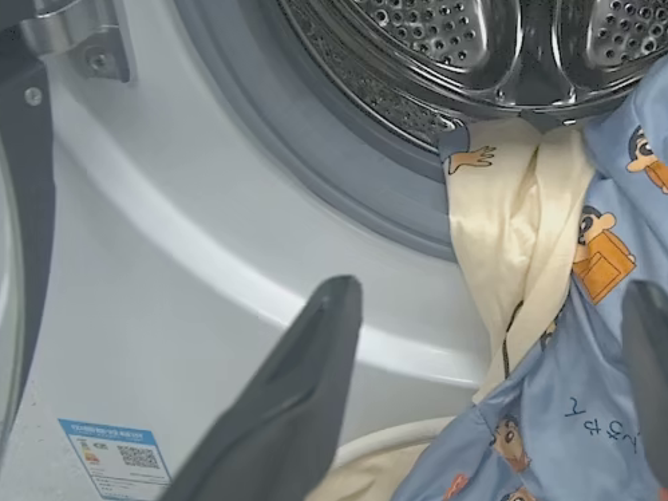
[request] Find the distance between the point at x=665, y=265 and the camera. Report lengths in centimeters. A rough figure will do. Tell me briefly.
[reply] About 29cm.
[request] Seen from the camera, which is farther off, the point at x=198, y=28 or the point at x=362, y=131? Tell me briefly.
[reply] Farther: the point at x=362, y=131
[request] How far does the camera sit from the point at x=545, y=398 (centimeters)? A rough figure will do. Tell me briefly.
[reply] 35cm.
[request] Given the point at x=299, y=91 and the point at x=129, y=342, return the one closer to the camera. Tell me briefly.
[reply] Going with the point at x=299, y=91.
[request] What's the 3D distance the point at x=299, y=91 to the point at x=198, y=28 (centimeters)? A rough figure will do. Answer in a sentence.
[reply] It's about 5cm.
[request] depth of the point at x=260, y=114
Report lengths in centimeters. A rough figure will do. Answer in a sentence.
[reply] I'd say 33cm.
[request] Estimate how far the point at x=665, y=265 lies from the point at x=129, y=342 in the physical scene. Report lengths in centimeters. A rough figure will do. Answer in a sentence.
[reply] That's roughly 32cm.
